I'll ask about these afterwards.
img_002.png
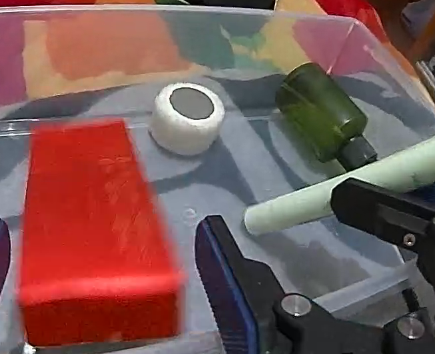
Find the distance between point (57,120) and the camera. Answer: 21.8 cm.
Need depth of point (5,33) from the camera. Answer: 16.5 cm.
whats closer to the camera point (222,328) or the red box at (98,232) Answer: Point (222,328).
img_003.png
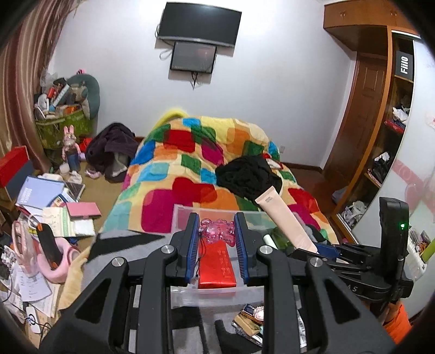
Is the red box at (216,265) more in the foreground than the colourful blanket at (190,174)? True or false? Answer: True.
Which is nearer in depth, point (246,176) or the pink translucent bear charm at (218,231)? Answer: The pink translucent bear charm at (218,231).
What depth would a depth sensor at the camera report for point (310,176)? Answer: 210.0 cm.
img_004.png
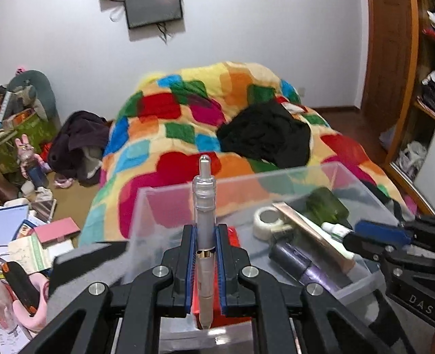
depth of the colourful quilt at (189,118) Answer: 70.4 cm.
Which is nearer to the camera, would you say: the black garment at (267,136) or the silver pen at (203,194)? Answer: The silver pen.
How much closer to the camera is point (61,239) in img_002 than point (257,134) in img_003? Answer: 80.3 cm.
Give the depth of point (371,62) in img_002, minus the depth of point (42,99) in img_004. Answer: -84.3 cm.
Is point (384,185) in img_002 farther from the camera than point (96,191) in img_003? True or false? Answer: False.
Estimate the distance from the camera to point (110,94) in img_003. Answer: 128.5 cm.
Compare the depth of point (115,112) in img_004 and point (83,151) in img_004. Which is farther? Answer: Point (115,112) in img_004.
